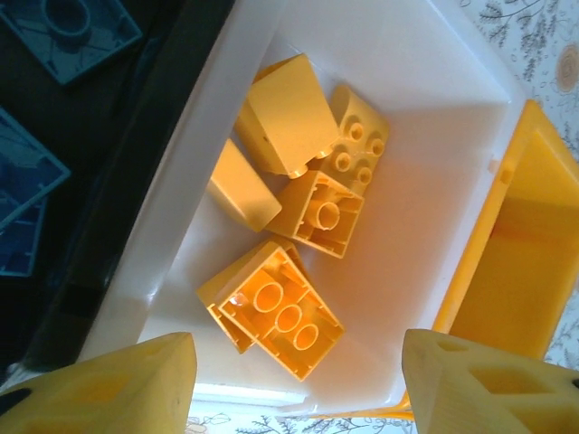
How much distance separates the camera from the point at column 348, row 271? ~0.176 meters
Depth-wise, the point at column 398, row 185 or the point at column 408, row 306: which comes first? The point at column 408, row 306
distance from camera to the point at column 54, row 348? ~0.076 meters
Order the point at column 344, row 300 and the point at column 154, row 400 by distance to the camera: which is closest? The point at column 154, row 400
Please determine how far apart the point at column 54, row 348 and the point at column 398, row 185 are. ~0.149 meters
